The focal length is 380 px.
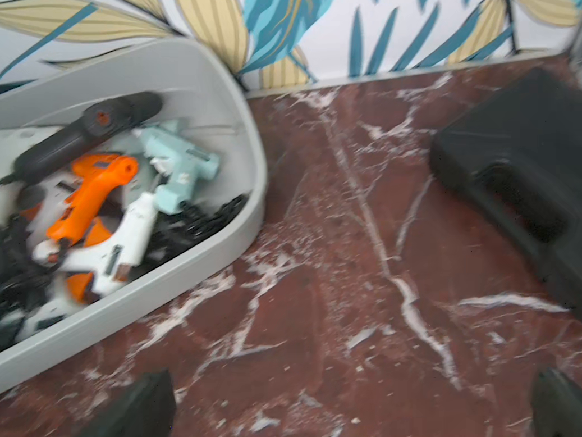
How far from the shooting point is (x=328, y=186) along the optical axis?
0.48m

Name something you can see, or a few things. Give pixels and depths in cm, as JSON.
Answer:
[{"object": "black hard case", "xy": [572, 191], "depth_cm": 33.9}]

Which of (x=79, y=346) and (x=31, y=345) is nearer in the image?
(x=31, y=345)

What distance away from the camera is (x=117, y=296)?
1.185 ft

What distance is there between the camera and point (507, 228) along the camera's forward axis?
1.187 feet

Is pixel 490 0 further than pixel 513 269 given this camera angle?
Yes

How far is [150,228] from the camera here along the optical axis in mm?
431

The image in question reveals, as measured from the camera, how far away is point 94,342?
0.43m

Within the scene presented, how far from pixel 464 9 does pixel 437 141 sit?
22.9cm

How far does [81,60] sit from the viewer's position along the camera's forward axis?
570mm

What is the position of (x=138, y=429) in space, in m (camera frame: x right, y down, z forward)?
(-0.031, 0.041, 0.093)

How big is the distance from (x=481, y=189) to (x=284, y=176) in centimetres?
24.2

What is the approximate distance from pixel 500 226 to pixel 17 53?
2.162ft

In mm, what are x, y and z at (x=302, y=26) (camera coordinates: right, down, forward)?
(18, -255, 517)

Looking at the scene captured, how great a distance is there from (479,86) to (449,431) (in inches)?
16.24

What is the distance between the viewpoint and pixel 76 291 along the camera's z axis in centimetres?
45.8

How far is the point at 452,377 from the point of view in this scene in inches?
14.02
